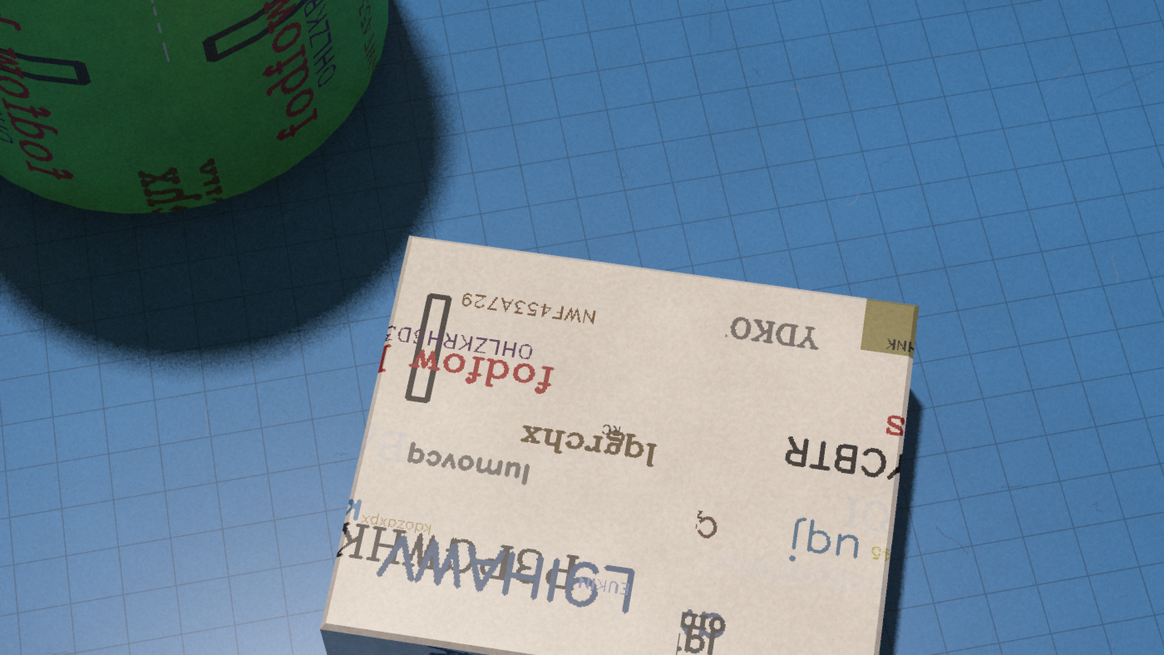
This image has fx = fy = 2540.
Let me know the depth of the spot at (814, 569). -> approximately 38.4 cm
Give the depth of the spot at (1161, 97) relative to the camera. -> approximately 45.5 cm
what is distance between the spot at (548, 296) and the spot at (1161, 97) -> approximately 12.5 cm
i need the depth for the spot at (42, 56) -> approximately 39.7 cm
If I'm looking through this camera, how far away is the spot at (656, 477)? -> approximately 39.1 cm
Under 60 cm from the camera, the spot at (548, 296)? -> yes
